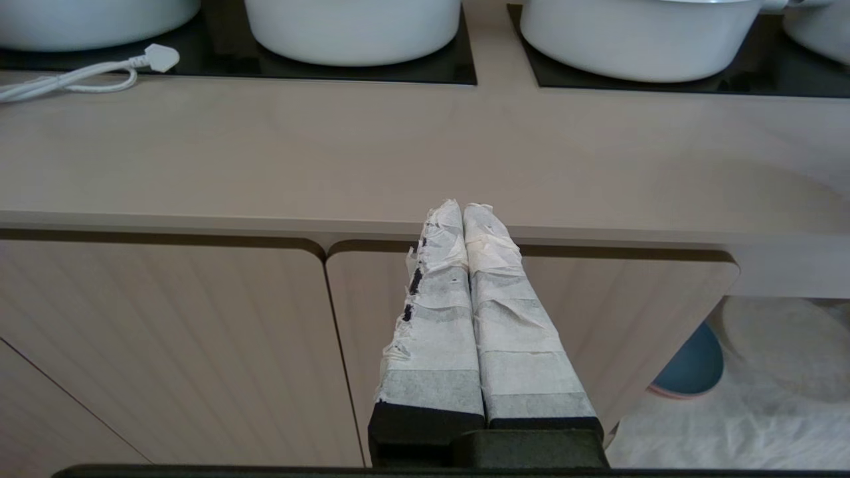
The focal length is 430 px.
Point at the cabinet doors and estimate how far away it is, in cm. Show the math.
Pixel: (167, 346)
Endpoints: (14, 348), (339, 354)
Size in pixels = sqrt((339 - 14)**2 + (354 - 348)**2) = 325 px
True size ~ 42.4 cm
Distance from the camera = focal length * true size / size in pixels = 430 * 42.4 / 325 = 56.1 cm
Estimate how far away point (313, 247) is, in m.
0.41
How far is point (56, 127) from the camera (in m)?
0.48
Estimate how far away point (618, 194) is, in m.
0.42
